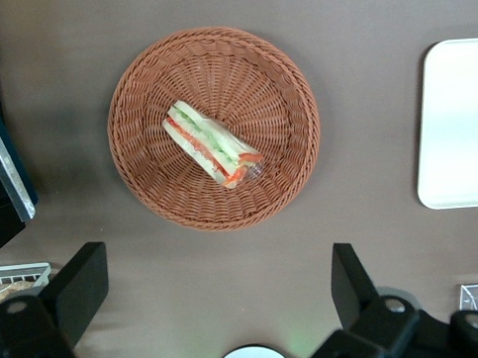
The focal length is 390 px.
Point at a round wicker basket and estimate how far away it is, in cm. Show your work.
Location: (144, 185)
Edge pixels: (107, 129), (320, 129)
Size in pixels = 320 - 107 = 213 px
Actual size: about 29.2 cm
Depth = focal length * actual size / size in pixels = 390 * 29.2 / 213 = 53.5 cm
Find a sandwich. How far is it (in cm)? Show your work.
Location: (212, 143)
Edge pixels: (198, 163), (223, 127)
Size in pixels = sqrt((223 - 198)^2 + (163 - 127)^2) = 44 px
Actual size: about 5.7 cm
Depth = focal length * actual size / size in pixels = 390 * 5.7 / 44 = 50.5 cm
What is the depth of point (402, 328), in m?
0.094
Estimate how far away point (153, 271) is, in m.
0.652
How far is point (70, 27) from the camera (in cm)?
54.5
